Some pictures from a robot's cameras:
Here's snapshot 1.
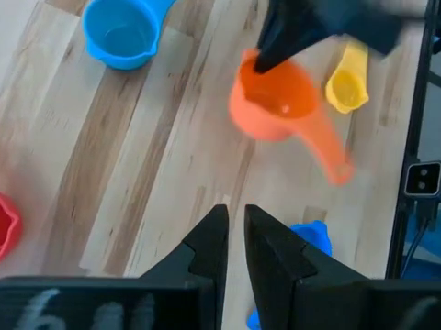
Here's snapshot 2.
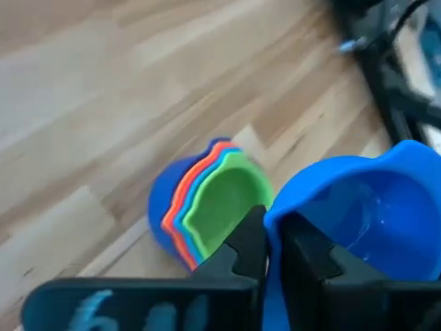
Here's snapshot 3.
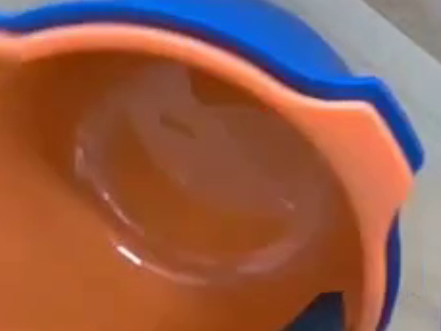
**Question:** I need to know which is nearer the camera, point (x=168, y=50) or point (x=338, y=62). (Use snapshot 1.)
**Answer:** Point (x=168, y=50)

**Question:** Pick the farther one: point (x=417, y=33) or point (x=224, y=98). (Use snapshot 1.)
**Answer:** Point (x=417, y=33)

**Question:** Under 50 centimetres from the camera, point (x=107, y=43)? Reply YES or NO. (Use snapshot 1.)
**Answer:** YES

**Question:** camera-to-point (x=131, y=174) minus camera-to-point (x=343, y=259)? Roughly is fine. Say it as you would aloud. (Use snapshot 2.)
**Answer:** Sixteen centimetres

